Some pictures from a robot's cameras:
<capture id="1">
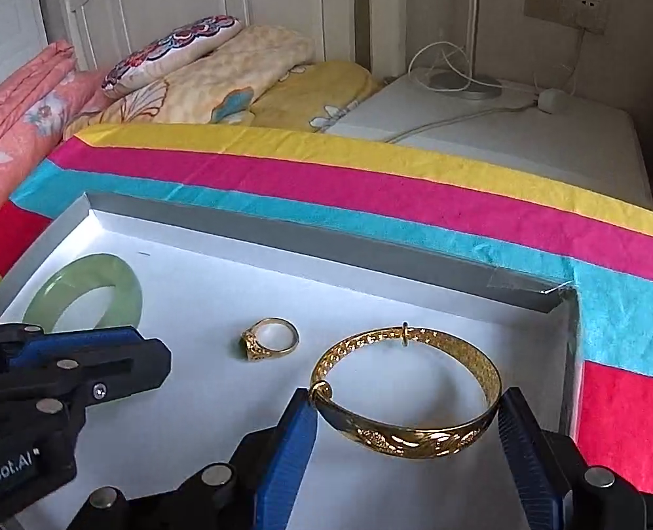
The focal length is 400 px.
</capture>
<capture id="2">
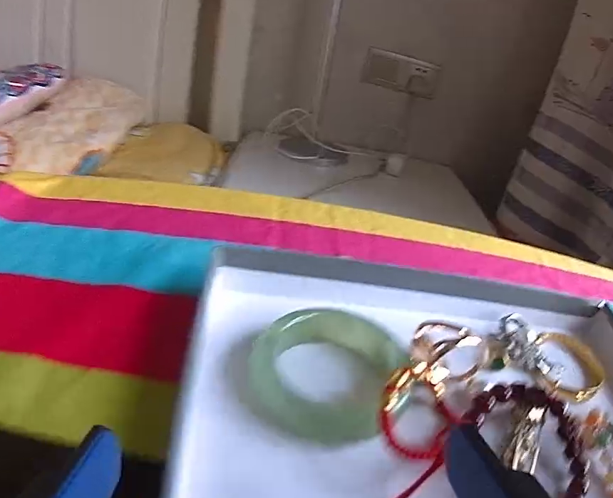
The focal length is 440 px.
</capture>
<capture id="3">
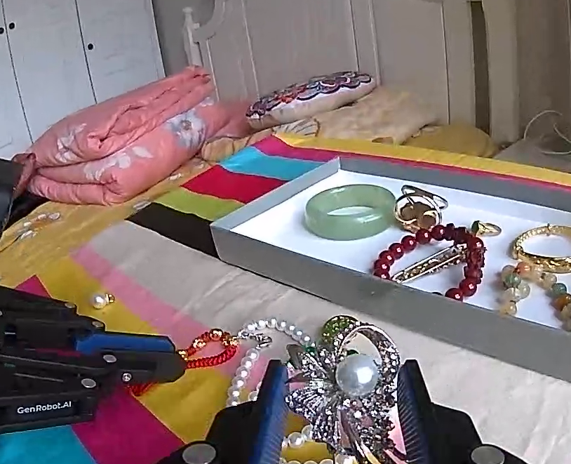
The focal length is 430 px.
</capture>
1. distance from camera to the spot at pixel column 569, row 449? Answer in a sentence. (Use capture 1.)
The spot at pixel column 569, row 449 sits 2.9 inches from the camera.
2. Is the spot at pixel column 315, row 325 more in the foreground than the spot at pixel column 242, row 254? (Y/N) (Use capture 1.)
Y
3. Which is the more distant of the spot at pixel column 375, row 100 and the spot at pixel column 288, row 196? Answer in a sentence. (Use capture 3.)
Of the spot at pixel column 375, row 100 and the spot at pixel column 288, row 196, the more distant from the viewpoint is the spot at pixel column 375, row 100.
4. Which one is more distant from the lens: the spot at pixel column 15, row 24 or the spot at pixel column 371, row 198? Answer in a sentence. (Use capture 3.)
Between the spot at pixel column 15, row 24 and the spot at pixel column 371, row 198, the object deeper in the scene is the spot at pixel column 15, row 24.
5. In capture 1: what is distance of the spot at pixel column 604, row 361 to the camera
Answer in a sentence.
In camera coordinates, the spot at pixel column 604, row 361 has a depth of 5.4 inches.
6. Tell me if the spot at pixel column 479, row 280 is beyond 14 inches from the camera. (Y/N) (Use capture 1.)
N
